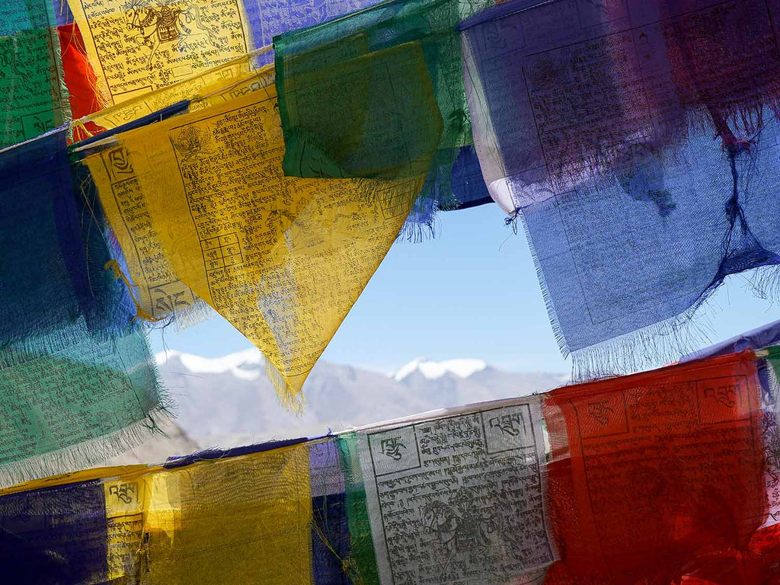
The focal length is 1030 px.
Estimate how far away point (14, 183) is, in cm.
96.2
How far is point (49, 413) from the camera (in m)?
0.980
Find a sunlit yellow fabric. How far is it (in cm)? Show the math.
Pixel: (258, 224)
Opposite edges: (133, 130), (355, 298)
Size in the image = √((355 − 133)² + (298 − 130)²) = 278 px
Real size ≈ 25.0 cm
Distance = focal length × real size ÷ size in the image = 1030 × 25.0 ÷ 278 = 92.6 cm
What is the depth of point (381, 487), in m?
0.924
